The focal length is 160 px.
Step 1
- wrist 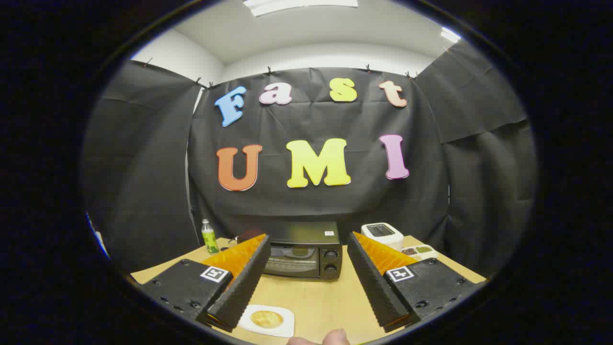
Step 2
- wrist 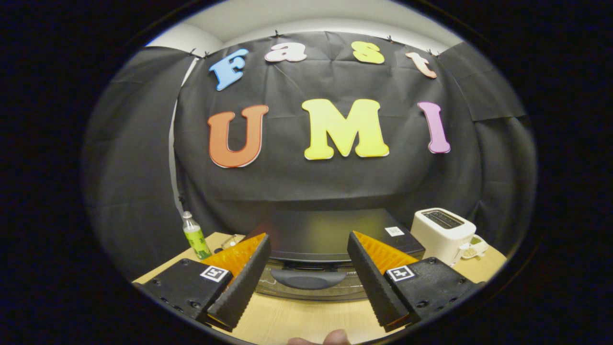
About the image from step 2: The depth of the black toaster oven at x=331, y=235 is 270 millimetres.
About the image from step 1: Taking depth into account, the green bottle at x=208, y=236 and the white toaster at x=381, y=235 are 704 millimetres apart.
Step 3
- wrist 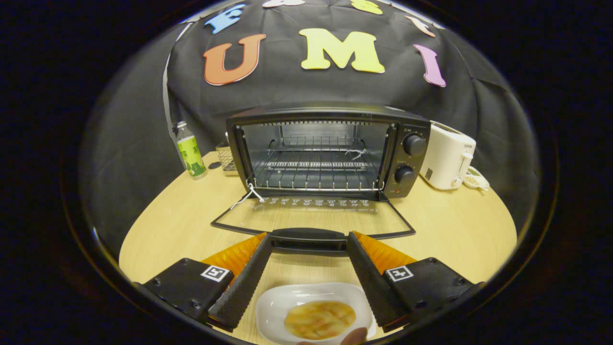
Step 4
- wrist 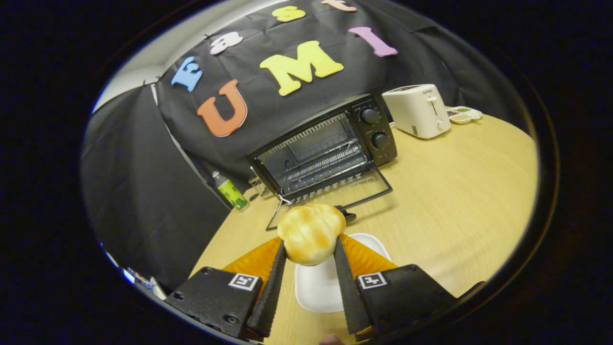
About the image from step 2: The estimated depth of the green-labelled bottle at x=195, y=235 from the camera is 341 millimetres.
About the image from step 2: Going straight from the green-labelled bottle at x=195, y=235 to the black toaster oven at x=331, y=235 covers 392 millimetres.
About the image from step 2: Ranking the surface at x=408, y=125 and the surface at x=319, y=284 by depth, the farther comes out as the surface at x=408, y=125.
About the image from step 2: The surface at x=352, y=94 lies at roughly 599 millimetres from the camera.
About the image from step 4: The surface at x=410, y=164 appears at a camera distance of 316 millimetres.
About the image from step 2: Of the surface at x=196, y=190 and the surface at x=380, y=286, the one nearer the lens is the surface at x=380, y=286.
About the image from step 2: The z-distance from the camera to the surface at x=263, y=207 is 590 millimetres.
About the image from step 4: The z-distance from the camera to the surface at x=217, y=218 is 782 millimetres.
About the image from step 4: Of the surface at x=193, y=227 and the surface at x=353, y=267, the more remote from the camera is the surface at x=193, y=227.
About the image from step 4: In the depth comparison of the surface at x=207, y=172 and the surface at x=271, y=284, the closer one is the surface at x=271, y=284.
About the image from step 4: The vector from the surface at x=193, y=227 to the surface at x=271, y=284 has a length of 846 millimetres.
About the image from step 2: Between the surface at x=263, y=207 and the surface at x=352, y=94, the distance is 685 millimetres.
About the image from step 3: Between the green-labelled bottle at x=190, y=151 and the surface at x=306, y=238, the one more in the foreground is the surface at x=306, y=238.
